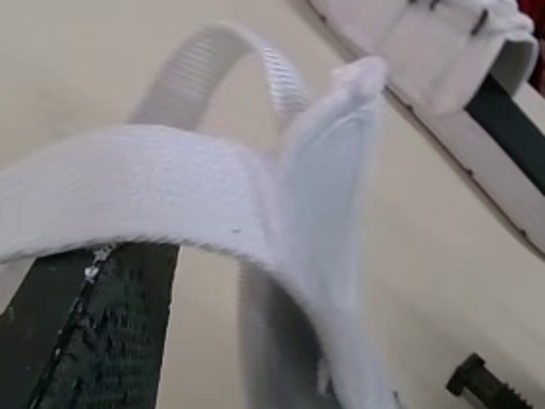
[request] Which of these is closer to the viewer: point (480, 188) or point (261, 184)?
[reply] point (261, 184)
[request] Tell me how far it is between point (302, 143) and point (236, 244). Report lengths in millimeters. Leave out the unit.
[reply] 21
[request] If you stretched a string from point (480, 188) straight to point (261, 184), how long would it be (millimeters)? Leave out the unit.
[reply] 355
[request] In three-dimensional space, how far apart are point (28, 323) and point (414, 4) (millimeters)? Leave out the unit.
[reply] 378
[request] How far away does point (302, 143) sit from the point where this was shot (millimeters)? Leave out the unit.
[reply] 94
